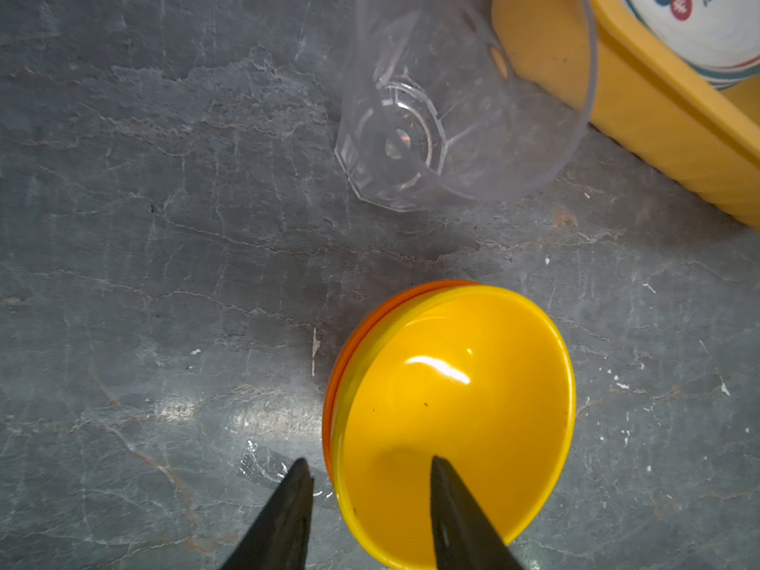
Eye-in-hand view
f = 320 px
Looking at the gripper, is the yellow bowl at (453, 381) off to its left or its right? Right, as far as I can tell.
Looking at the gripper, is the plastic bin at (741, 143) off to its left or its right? Right, as far as I can tell.
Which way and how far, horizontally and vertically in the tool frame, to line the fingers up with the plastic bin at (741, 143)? The sideways and vertical offset from the gripper's axis to the plastic bin at (741, 143) is 19.0 centimeters to the right and 7.8 centimeters up.
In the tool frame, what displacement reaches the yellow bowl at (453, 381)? Go 4.6 centimeters to the right, 3.3 centimeters down and 7.4 centimeters forward.
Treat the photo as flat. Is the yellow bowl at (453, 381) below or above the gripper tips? In the photo, the yellow bowl at (453, 381) is above the gripper tips.
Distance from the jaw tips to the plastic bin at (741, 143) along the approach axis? 11.2 centimeters more.
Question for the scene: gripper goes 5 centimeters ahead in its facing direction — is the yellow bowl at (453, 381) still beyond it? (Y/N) Y
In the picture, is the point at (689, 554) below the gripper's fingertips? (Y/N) Y.
